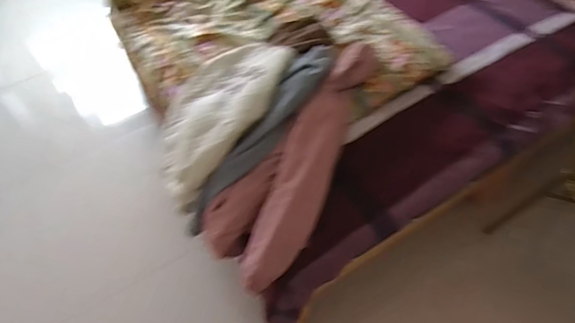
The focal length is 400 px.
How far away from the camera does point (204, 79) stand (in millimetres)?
1444

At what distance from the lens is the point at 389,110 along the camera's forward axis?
1394 mm

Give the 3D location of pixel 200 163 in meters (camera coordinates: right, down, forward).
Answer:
(-0.256, 0.005, 1.163)

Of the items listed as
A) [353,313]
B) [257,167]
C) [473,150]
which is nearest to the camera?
[257,167]

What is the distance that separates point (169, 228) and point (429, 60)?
1131 mm

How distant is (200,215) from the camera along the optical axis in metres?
1.23

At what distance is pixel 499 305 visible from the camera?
4.876 feet

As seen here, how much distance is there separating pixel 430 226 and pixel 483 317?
38.4 centimetres

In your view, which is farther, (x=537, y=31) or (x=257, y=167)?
(x=537, y=31)

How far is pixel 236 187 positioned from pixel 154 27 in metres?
0.98

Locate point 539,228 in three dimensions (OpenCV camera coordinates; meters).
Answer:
(0.936, 0.250, 1.469)

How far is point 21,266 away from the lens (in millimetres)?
1634

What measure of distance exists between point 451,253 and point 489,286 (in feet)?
0.58

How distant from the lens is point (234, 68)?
4.645 feet

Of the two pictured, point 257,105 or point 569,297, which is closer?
point 257,105

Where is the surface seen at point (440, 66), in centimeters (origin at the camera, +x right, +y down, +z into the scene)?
(56.6, -35.2, 146.3)

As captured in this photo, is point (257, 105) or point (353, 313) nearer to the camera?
point (257, 105)

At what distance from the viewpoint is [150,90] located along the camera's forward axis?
165.7cm

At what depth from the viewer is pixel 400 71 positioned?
1384 mm

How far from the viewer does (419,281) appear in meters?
1.63

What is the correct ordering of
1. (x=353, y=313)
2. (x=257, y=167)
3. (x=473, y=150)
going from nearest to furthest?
(x=257, y=167)
(x=473, y=150)
(x=353, y=313)

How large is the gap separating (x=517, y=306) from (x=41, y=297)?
6.062ft

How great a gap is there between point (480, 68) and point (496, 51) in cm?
14.7
